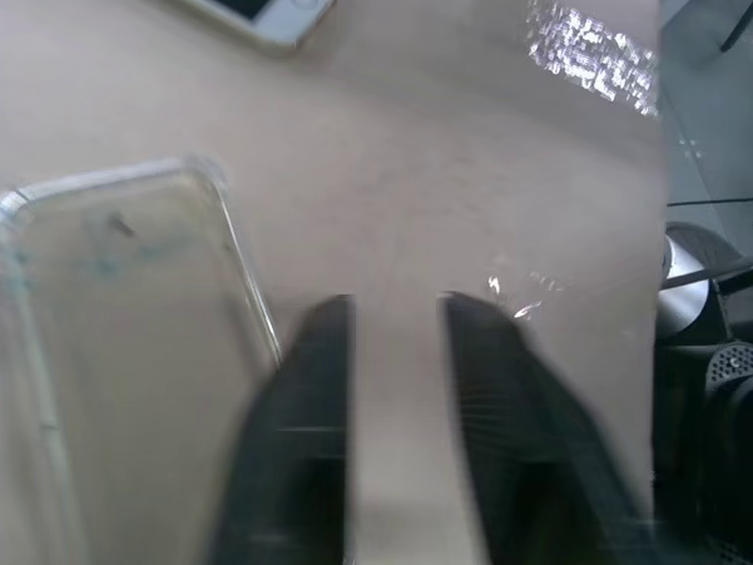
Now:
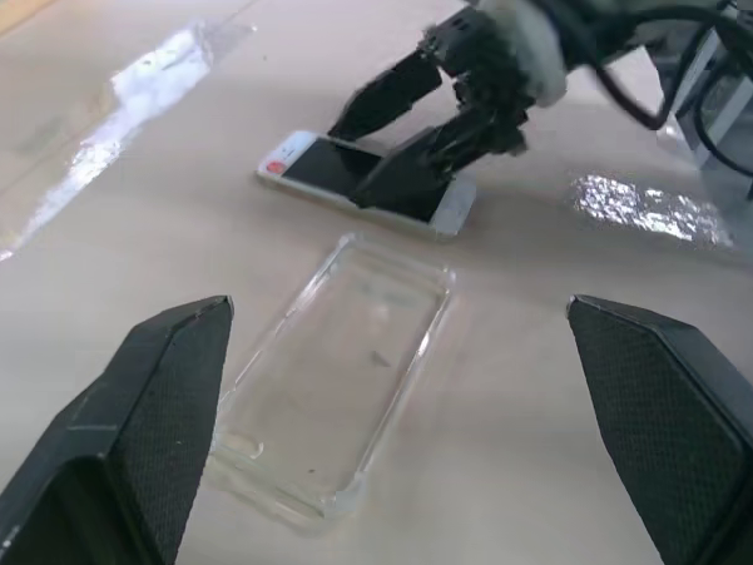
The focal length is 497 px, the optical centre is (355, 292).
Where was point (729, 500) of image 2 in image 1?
on the gripper
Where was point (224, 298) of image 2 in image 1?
out of view
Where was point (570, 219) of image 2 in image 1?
[465, 45]
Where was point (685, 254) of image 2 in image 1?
[596, 119]
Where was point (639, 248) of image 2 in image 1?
[541, 102]
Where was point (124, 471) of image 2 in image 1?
on the gripper
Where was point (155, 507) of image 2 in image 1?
on the gripper
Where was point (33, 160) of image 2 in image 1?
out of view
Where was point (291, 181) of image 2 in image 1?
out of view
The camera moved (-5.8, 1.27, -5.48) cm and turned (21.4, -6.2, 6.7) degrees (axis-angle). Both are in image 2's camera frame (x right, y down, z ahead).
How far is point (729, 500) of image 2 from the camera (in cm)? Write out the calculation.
In image 1: it moves with the camera, so can't triangulate
Depth by eye ≈ 5.9 cm
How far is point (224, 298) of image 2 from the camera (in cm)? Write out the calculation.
In image 1: out of view, so can't triangulate
Depth by eye ≈ 9.9 cm
